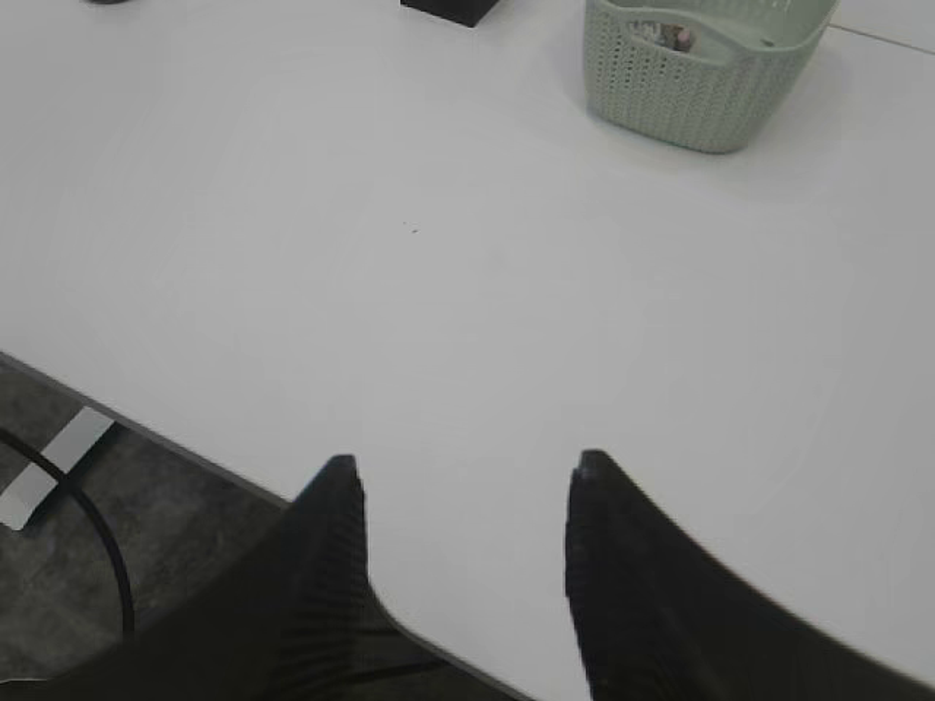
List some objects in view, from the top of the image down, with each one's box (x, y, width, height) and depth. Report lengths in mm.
green plastic basket: [584, 0, 255, 153]; 433 mm
white power strip: [0, 407, 112, 123]; 1111 mm

